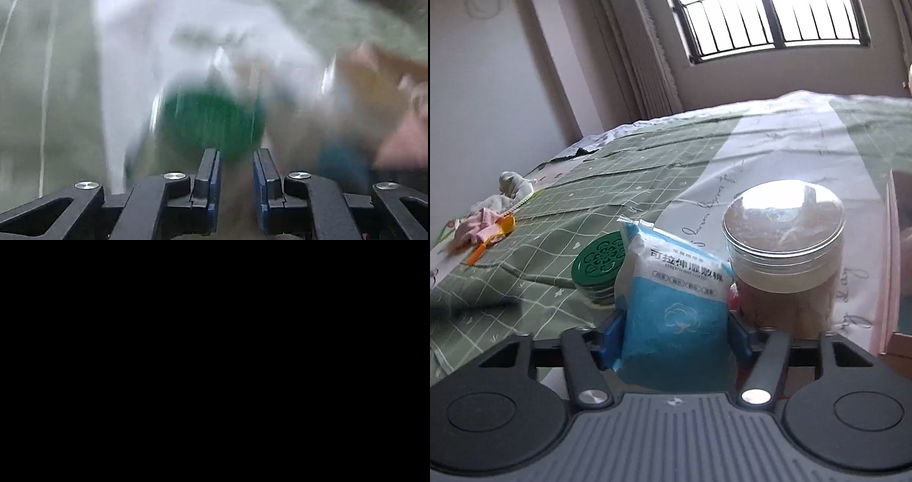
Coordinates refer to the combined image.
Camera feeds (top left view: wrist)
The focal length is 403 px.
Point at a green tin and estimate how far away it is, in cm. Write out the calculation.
Location: (213, 118)
Edge pixels: (162, 116), (261, 132)
Size in pixels = √((261 − 162)² + (132 − 116)²) = 100 px
Actual size ≈ 6.1 cm
Distance = focal length × actual size ÷ size in pixels = 403 × 6.1 ÷ 100 = 24.6 cm
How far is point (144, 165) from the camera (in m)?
0.24
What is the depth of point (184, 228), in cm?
9.7
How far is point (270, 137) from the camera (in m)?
0.25
